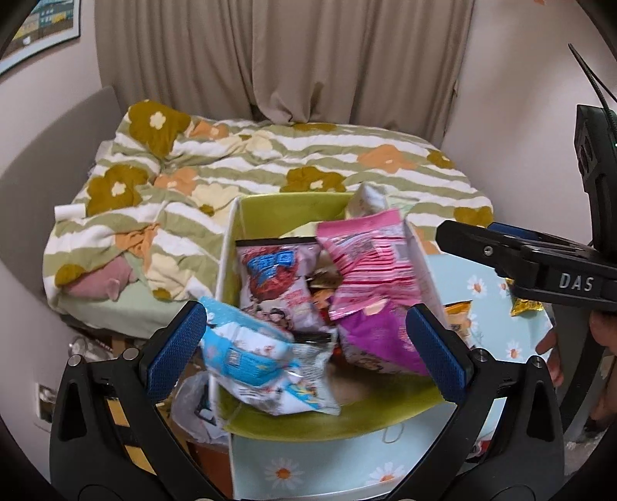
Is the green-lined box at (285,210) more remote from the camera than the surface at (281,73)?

no

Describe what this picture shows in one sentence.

A black gripper with blue pads is positioned over a green bin of colourful packets, with a bed with a flowered, striped cover and beige curtains behind it.

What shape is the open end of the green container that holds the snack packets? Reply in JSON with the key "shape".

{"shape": "rounded rectangle"}

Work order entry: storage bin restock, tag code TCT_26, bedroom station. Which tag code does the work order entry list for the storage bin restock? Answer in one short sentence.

The tag code listed is TCT_26.

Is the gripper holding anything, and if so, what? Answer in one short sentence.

The gripper's jaws are open and don't appear to be holding anything.

